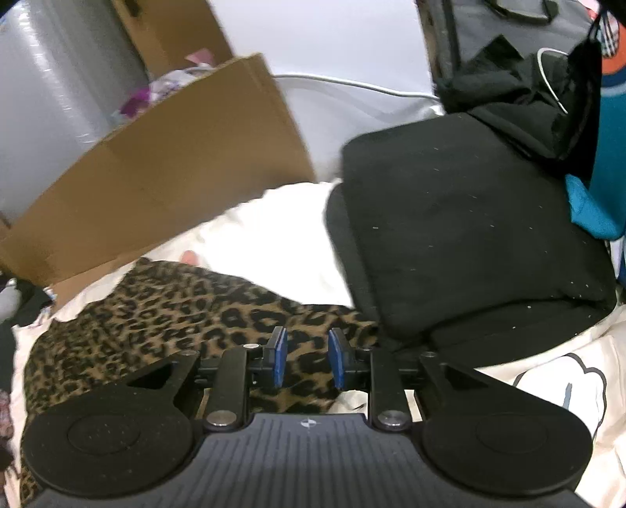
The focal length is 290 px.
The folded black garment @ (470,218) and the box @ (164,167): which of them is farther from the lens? the box
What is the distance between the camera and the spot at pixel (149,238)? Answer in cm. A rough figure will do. 46 centimeters
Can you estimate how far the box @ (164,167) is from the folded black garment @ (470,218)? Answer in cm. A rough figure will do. 38 centimeters
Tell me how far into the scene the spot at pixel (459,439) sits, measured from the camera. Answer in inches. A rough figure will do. 2 inches
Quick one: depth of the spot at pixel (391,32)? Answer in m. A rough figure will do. 0.25 meters
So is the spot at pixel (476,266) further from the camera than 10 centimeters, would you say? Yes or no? yes
